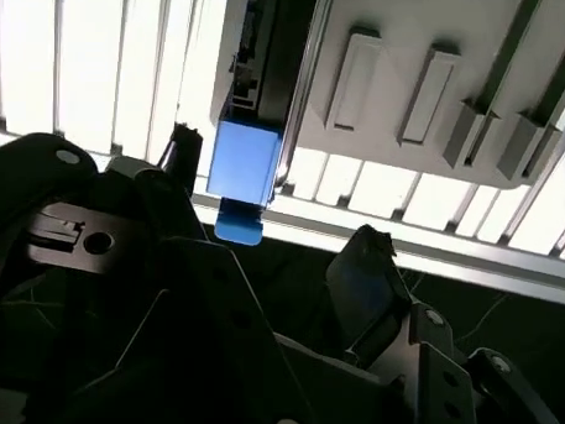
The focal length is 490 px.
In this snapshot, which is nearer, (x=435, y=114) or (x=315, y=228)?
(x=435, y=114)

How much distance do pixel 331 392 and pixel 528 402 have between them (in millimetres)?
48

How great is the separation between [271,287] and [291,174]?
1.072 m

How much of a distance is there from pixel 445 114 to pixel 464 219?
0.085 m

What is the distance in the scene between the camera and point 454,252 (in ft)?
1.214

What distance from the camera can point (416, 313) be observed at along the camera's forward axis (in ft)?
0.392

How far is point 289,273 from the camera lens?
136.4 cm

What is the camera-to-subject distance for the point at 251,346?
0.074m

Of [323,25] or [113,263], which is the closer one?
[113,263]

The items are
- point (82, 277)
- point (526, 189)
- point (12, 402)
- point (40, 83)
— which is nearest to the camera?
point (12, 402)

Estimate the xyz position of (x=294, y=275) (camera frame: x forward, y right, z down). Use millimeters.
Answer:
(1368, 33, 177)

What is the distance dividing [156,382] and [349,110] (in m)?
0.250

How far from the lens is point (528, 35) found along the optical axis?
0.284 metres

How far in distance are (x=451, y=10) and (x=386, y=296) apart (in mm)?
211

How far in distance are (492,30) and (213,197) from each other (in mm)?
198

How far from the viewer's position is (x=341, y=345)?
12.6 centimetres

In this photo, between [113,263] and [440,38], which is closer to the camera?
[113,263]

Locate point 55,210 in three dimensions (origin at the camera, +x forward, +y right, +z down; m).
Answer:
(0.093, -0.045, 0.000)

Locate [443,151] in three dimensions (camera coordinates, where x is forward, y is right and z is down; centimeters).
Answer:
(31.6, 9.9, -3.7)

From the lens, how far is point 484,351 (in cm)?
11.6

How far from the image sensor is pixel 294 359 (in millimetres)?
86

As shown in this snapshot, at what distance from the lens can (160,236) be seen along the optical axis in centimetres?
9.6

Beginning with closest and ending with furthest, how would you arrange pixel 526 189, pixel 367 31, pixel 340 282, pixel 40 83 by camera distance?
1. pixel 340 282
2. pixel 367 31
3. pixel 40 83
4. pixel 526 189
